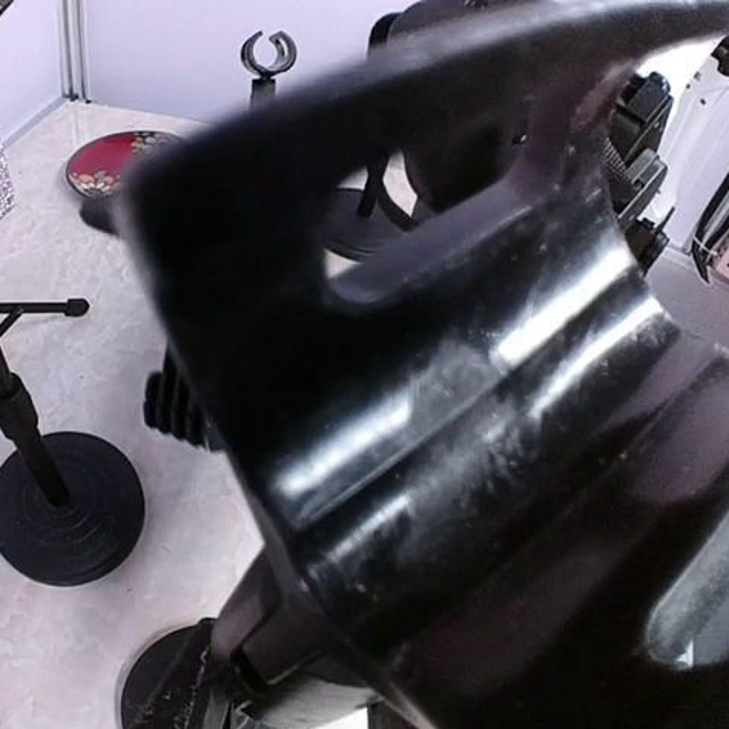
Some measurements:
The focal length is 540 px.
In the direction the gripper is pointing, how far off is the black round-foot stand at pixel (71, 544)? Say it as you would aloud. seventeen centimetres
How far should the hand move laterally to line up with the black round-foot stand at pixel (71, 544)? Say it as you would aloud. left fourteen centimetres
